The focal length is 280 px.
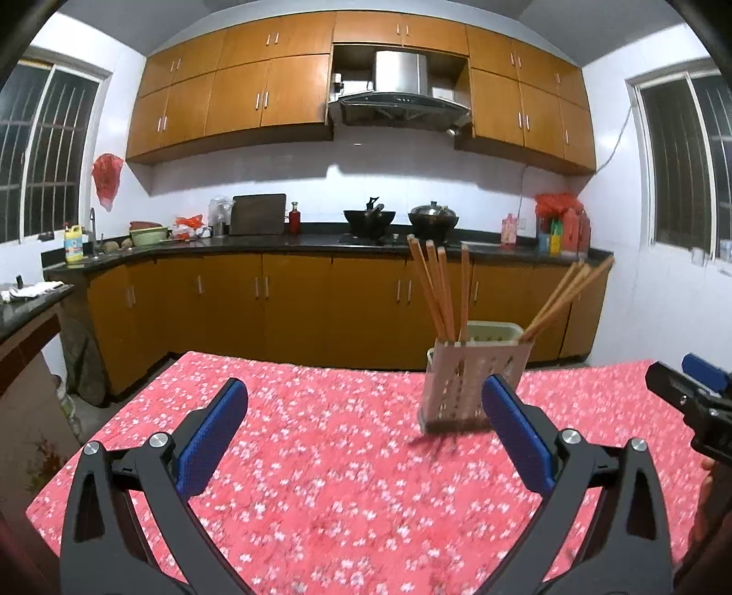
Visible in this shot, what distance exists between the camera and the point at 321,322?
151.7 cm

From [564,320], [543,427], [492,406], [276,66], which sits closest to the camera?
[543,427]

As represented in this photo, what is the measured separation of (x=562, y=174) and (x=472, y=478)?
2.531m

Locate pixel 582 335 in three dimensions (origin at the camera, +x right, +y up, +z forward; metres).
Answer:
(1.581, -0.279, 1.594)

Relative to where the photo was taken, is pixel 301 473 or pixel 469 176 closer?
pixel 301 473

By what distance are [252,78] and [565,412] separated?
6.991 feet

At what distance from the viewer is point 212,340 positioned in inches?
60.73

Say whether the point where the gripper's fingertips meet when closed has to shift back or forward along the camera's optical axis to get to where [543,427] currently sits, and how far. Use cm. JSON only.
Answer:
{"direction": "back", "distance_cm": 6.0}

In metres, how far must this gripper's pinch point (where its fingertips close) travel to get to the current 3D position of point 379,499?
0.214

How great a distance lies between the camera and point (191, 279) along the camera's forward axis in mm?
1436

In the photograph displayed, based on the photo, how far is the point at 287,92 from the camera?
4.407 feet

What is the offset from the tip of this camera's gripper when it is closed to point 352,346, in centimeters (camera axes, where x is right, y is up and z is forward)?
(-7.1, -23.7, 142.8)

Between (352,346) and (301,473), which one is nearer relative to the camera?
(301,473)

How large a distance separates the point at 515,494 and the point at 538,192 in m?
2.333

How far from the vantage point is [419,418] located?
1.237 feet

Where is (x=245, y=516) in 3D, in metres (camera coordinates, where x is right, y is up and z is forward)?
(-0.120, -0.220, 0.201)

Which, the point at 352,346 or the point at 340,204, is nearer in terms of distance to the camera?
the point at 352,346

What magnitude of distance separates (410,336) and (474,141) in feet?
4.347

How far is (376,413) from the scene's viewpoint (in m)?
0.394

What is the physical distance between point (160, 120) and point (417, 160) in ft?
6.363

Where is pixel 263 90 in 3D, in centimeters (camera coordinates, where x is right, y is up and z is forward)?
(-63.3, 128.8, 133.1)

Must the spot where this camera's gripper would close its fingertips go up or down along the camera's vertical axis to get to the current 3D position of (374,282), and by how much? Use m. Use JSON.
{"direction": "up", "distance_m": 0.111}

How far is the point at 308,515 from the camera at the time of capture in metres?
0.216

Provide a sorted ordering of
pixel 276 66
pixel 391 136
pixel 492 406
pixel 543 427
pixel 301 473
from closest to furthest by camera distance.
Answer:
pixel 543 427 < pixel 492 406 < pixel 301 473 < pixel 276 66 < pixel 391 136

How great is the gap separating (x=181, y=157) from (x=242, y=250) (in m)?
1.243

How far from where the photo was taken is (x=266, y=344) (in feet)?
5.089

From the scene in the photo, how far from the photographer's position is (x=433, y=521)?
0.212 m
